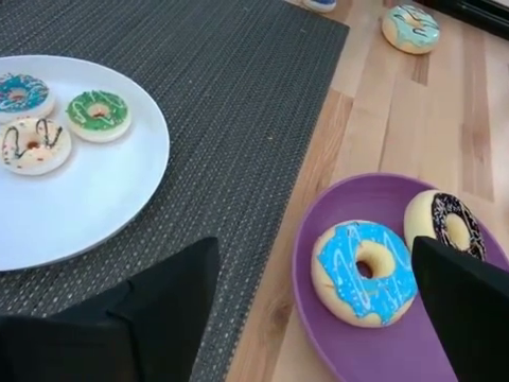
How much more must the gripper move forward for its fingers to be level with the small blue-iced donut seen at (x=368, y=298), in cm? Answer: 10.4 centimetres
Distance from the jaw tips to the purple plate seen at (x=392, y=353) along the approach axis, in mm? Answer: 100 millimetres
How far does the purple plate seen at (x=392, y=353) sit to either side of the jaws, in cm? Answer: right 6.7 centimetres
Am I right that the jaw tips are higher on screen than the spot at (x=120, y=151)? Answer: no
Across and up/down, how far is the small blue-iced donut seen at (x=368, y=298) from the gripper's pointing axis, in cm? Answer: right 4.6 centimetres / down 9.4 centimetres
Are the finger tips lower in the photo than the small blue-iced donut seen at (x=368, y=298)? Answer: no
